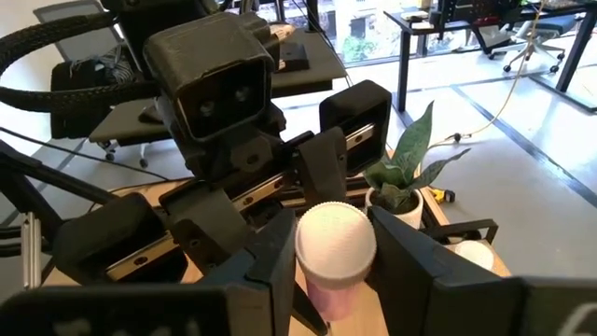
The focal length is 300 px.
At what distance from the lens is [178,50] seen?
12.4 centimetres

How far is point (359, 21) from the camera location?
10.993 feet

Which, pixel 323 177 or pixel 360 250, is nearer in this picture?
pixel 360 250

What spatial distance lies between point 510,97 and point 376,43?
1542 millimetres

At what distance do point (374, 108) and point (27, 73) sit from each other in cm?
322.4

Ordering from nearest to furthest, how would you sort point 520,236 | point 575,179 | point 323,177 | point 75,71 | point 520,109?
point 323,177 < point 520,236 < point 575,179 < point 75,71 < point 520,109

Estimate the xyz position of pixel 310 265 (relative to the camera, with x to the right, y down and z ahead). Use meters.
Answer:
(0.002, 0.028, 0.088)

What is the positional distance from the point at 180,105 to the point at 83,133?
2.467 metres

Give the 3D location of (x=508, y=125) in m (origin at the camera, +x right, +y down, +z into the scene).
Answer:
(1.626, -0.345, 2.386)

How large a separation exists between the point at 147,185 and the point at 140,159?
207.9cm

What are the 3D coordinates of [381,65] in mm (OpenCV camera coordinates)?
(912, -1211, 3548)

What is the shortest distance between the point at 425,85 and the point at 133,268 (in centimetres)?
341.2

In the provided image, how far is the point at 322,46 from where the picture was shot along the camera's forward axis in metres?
1.061

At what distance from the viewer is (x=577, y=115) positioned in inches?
93.76

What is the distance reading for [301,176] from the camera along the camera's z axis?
0.565 feet

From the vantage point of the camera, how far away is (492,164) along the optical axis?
2.031 m

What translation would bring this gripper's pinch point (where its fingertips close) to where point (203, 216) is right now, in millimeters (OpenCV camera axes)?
(-57, 3, 31)

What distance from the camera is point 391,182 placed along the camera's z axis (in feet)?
1.481

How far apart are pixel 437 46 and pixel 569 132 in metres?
1.910

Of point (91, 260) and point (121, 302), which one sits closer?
point (121, 302)

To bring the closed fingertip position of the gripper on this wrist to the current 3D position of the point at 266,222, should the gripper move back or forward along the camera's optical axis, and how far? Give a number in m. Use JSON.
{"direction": "forward", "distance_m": 0.059}

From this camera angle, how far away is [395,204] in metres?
0.505

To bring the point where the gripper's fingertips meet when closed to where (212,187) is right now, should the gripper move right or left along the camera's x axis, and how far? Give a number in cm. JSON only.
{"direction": "left", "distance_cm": 5.8}

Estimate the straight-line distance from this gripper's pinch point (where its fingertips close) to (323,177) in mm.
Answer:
61

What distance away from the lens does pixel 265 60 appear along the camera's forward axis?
0.426ft

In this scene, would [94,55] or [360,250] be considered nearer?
[360,250]

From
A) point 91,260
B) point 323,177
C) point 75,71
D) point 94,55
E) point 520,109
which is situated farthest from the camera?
point 520,109
